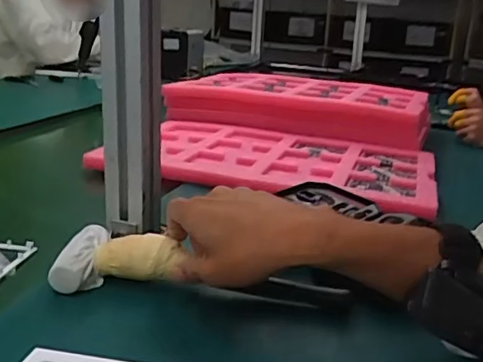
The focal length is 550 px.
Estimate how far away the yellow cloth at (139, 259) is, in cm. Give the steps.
Opposite edges: (93, 256), (186, 256)
Actual span ≈ 7.9 cm
Span in pixels = 186 - 93 = 93 px
Distance = focal length × actual span / span in pixels = 550 × 7.9 / 93 = 46.7 cm
